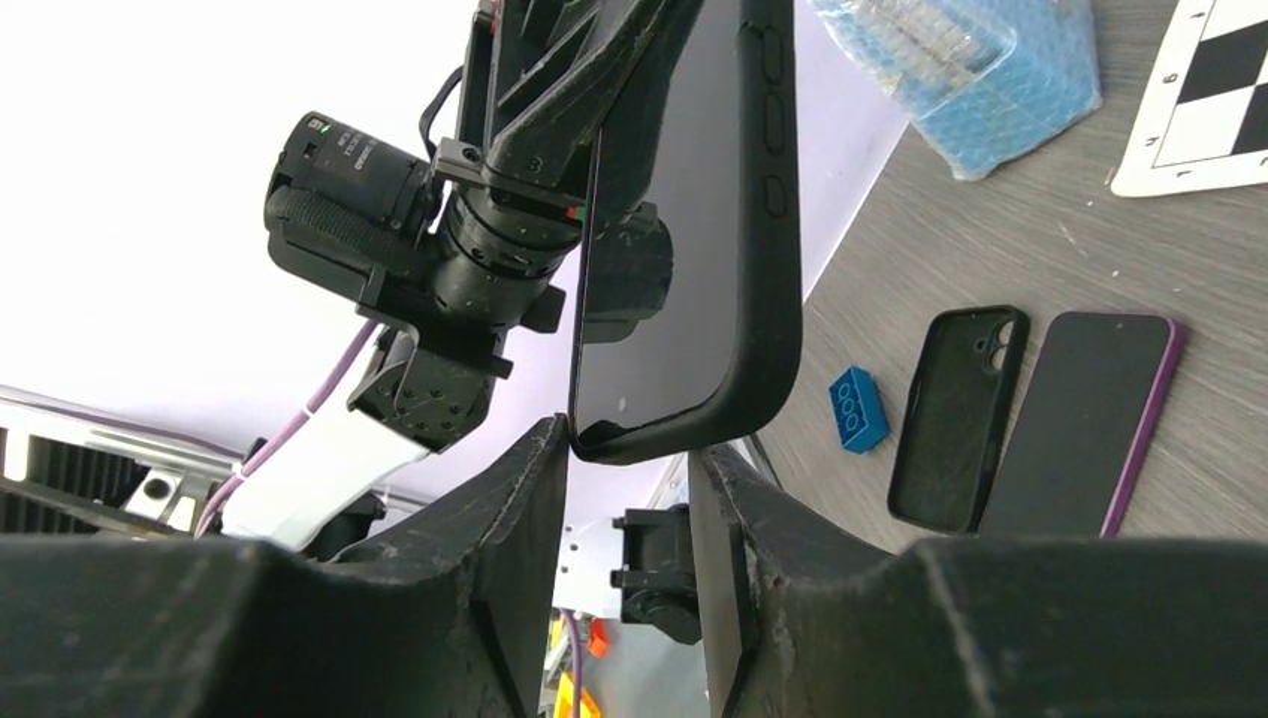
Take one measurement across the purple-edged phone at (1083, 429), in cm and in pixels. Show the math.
Actual size ≈ 6.7 cm
Edges: (1022, 408), (1146, 452)
Apparent size = √((1146 - 1022)² + (452 - 408)²) = 132 px
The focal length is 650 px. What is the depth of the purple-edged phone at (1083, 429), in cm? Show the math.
Depth = focal length · actual size / apparent size = 650 · 6.7 / 132 = 33.0 cm
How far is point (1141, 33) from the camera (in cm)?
39.5
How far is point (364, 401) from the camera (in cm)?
33.5
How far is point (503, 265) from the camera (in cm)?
27.2
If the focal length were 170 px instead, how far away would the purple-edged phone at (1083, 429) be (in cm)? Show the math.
Depth = focal length · actual size / apparent size = 170 · 6.7 / 132 = 8.6 cm
